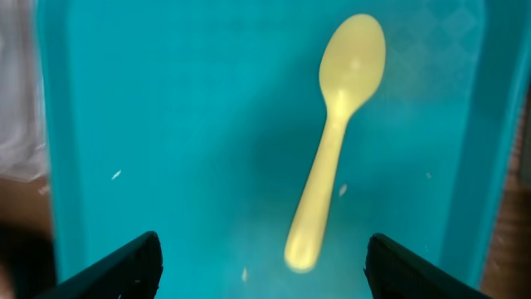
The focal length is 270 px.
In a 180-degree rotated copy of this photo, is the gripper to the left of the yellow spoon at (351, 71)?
no
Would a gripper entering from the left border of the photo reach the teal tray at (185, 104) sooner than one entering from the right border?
yes
